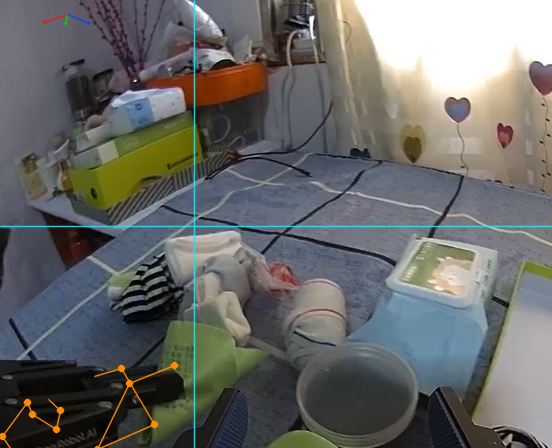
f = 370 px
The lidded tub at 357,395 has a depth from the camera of 0.183m.
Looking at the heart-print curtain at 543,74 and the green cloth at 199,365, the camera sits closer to the green cloth.
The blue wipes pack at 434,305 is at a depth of 0.217m.
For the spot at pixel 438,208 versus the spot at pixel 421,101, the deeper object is the spot at pixel 421,101.
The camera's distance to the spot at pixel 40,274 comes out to 1.083m.
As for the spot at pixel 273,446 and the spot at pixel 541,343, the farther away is the spot at pixel 541,343.
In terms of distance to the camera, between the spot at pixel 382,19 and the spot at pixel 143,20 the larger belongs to the spot at pixel 143,20.
